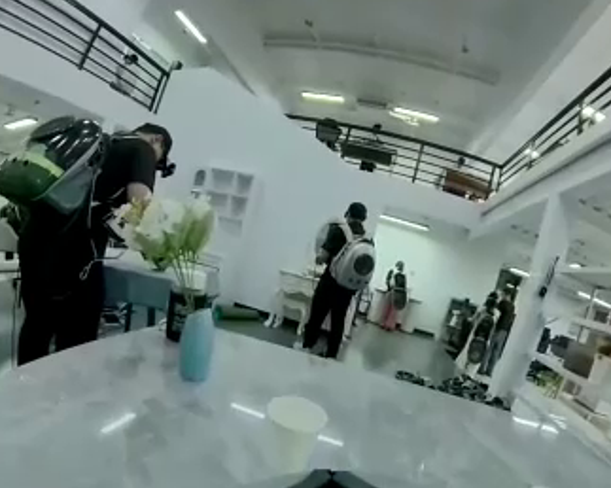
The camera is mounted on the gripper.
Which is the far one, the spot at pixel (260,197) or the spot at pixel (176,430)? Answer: My answer is the spot at pixel (260,197).
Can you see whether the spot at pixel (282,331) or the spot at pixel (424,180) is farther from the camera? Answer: The more distant is the spot at pixel (424,180).
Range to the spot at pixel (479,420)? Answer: Close to 1.6 feet.
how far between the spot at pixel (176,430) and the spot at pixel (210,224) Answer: 1.0 feet
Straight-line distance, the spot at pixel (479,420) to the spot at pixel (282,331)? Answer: I get 9.9 feet.
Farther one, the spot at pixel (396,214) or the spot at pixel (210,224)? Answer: The spot at pixel (396,214) is further.
